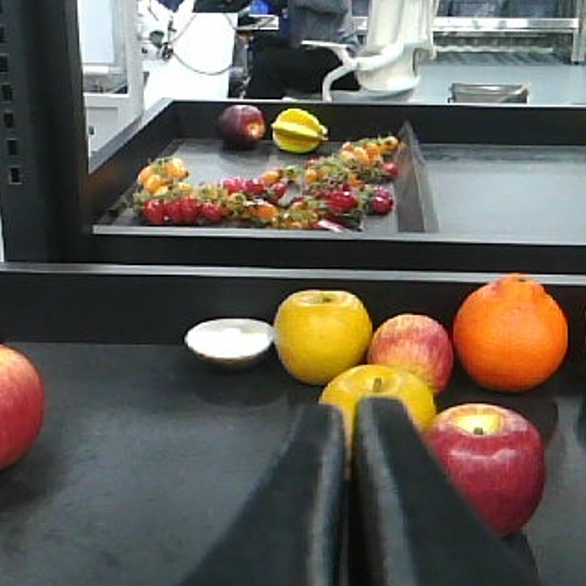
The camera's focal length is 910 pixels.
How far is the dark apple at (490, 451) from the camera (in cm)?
55.7
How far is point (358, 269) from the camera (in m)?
0.932
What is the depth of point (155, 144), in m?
1.472
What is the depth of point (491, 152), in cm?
158.5
